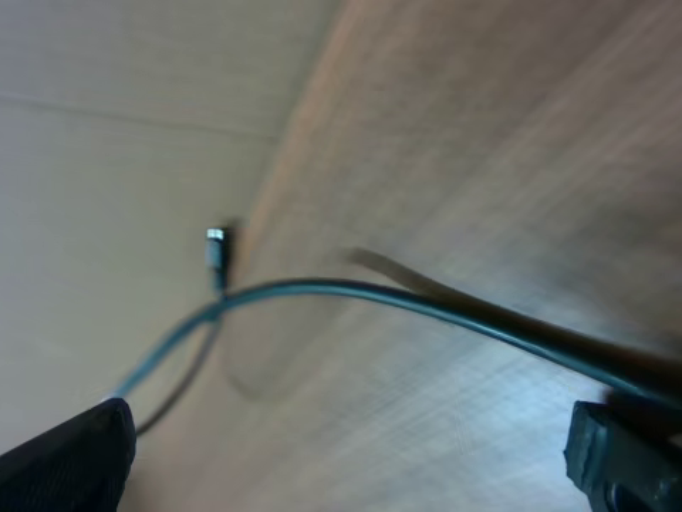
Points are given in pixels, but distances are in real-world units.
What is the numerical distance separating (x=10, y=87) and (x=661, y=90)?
0.20m

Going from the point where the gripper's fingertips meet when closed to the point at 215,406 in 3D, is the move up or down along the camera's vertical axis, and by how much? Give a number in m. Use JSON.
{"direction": "down", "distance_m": 0.072}

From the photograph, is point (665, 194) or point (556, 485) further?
point (556, 485)

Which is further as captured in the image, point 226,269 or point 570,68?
point 226,269

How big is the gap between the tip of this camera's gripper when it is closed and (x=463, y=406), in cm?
4.6

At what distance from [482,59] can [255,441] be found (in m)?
0.23

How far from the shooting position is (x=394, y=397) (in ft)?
0.51

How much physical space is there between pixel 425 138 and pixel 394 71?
0.03m

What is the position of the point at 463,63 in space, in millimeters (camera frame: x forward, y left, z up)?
(126, -34, 53)

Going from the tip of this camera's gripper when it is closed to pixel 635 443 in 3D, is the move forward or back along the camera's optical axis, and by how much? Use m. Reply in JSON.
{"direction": "back", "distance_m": 0.021}

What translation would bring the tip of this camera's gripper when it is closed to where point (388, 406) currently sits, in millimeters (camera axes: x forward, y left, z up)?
(63, -13, -17)

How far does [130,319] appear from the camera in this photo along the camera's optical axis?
0.35m

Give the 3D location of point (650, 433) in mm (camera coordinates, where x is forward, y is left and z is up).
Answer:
(75, -52, -30)

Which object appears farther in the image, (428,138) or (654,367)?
(428,138)

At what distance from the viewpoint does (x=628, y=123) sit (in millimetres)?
89

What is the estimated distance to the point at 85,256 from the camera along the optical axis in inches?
10.59

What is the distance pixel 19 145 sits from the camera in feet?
0.64

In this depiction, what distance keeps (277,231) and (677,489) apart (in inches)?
7.59

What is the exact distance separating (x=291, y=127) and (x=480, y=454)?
0.16 m

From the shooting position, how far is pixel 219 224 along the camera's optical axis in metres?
0.28

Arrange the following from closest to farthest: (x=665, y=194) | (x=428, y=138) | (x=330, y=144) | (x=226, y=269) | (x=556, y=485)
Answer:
(x=665, y=194) → (x=556, y=485) → (x=428, y=138) → (x=330, y=144) → (x=226, y=269)

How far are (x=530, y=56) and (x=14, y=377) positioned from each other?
42.5cm

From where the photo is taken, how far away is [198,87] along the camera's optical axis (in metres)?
0.20

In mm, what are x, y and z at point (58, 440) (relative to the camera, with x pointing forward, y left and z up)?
(74, 44, -29)

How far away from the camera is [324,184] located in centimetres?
19.2

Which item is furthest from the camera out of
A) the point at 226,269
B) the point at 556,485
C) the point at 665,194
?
the point at 226,269

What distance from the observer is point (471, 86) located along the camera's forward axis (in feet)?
0.41
